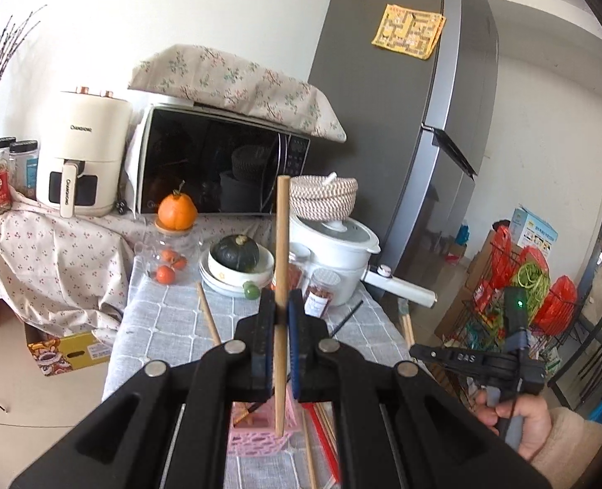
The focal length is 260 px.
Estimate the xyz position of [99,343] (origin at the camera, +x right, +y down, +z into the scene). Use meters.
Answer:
(-0.529, 0.277, 0.486)

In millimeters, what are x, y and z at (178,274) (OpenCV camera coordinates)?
(-281, 72, 538)

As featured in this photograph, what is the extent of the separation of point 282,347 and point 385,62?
35.46 inches

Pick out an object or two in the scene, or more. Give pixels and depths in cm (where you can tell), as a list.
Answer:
- squash (236,262): 53.1 cm
- wire rack (562,305)
- microwave (221,166): 57.9 cm
- single wooden chopstick (282,237)
- cloth (174,320): 42.0 cm
- pink slotted utensil basket (257,436): 21.4 cm

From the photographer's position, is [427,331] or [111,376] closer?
[111,376]

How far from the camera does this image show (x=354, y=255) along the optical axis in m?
0.545

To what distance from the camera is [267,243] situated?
0.811 m

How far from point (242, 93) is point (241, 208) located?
1.013 ft

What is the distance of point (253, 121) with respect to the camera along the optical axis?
568mm

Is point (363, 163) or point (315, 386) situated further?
point (363, 163)

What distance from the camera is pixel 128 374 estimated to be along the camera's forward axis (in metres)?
0.281

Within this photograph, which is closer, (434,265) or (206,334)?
(206,334)

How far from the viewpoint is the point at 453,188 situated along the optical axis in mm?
863

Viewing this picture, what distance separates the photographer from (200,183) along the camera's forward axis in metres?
0.565

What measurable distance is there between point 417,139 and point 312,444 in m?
0.759

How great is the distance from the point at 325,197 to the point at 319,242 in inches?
3.87

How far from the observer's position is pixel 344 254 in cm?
53.6

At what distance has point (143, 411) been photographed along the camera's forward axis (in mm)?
46
